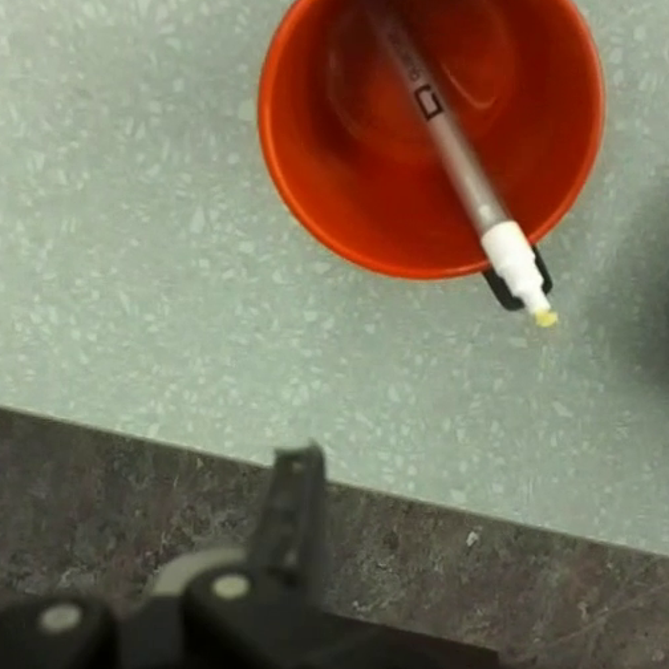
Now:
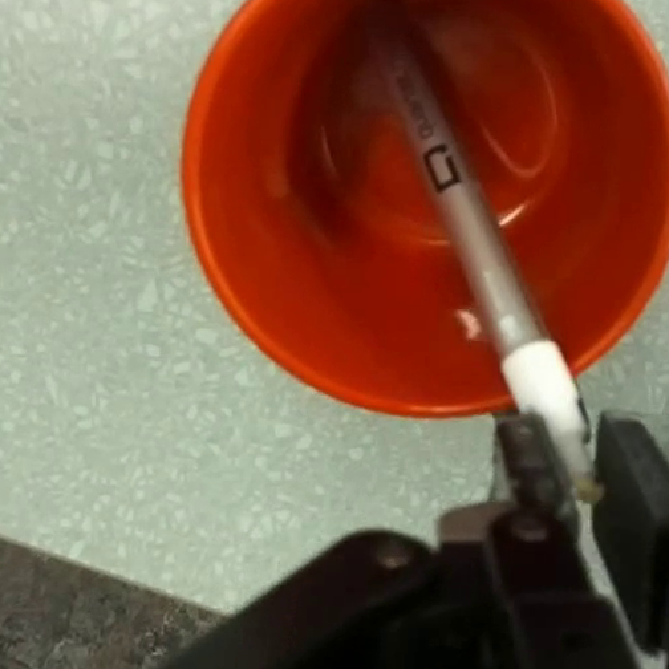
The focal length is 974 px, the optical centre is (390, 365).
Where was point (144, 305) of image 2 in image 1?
[194, 228]
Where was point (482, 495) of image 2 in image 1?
[469, 350]
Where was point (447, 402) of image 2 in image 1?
[448, 267]
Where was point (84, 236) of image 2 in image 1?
[143, 178]
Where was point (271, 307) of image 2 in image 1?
[323, 212]
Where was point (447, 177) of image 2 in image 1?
[433, 108]
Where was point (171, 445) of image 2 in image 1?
[224, 337]
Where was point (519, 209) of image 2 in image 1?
[481, 128]
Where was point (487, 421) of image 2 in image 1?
[474, 284]
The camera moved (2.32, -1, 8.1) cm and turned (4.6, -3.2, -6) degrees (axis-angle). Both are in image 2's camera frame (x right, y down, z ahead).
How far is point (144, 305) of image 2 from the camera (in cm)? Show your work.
In image 1: (194, 228)
Lens distortion: small
Without the rotation = (194, 228) rotated by (-4.6, 3.2, 6) degrees = (262, 291)
Shift in x = 262 − 144 = 118 px
Pixels from centre = 262 − 390 = -128 px
Depth = (focal length × move right − pixels from centre × move ahead) ÷ shift = (974 × 2.32 − (-128) × 8.1) ÷ 118 = (2259.68 − (-1036.8)) ÷ 118 = 3296.48 ÷ 118 = 27.9 cm
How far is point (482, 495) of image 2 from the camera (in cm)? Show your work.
In image 1: (469, 350)
Lens distortion: small
Without the rotation = (469, 350) rotated by (-4.6, 3.2, 6) degrees = (521, 440)
Shift in y = 440 − 495 = -55 px
Pixels from centre = 440 − 365 = 75 px
Depth = (focal length × move down − pixels from centre × move ahead) ÷ shift = (974 × (-1) − 75 × 8.1) ÷ (-55) = (-974 − 607.5) ÷ (-55) = -1581.5 ÷ (-55) = 28.8 cm
